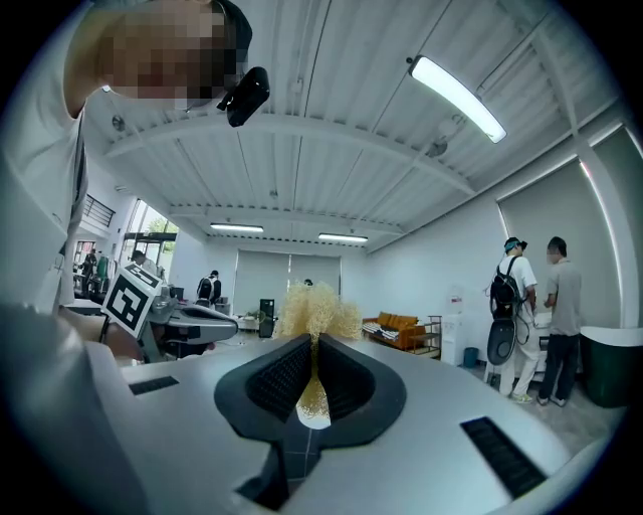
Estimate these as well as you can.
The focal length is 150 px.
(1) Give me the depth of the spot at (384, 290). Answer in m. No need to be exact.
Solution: 4.08 m
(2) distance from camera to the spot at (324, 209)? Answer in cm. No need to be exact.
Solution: 290 cm
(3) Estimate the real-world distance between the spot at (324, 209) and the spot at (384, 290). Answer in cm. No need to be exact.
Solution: 281 cm
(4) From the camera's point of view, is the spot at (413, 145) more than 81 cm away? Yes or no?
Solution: yes
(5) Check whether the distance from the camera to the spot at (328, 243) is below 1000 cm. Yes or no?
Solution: yes
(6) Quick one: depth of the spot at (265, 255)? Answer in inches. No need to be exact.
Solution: 173 in
